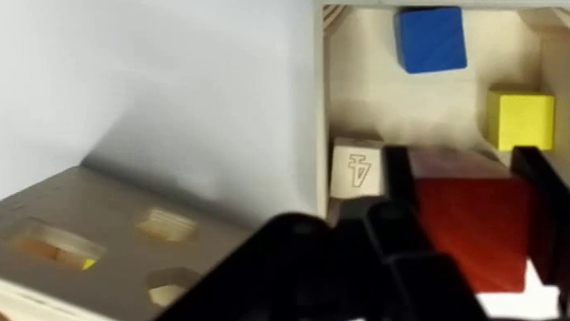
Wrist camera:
The distance from the blue cube located at (432, 40) to the plain wood block located at (357, 170) is 0.082 m.
For the yellow block located at (523, 122) versus the red block located at (475, 230), closer to the camera is the red block.
From the look of it, the blue cube located at (432, 40) is 0.295 m from the camera.
